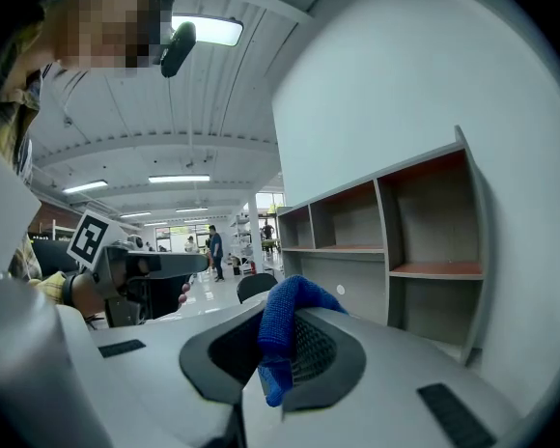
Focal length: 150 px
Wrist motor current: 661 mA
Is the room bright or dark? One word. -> Bright
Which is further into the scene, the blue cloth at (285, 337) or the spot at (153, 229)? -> the spot at (153, 229)
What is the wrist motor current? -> The wrist motor current is 661 mA.
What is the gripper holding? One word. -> Cloth
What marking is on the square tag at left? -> A black and white coded pattern
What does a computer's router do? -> Directs data between networks
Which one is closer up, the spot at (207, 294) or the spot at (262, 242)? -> the spot at (207, 294)
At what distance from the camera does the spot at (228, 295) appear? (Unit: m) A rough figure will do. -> about 2.8 m
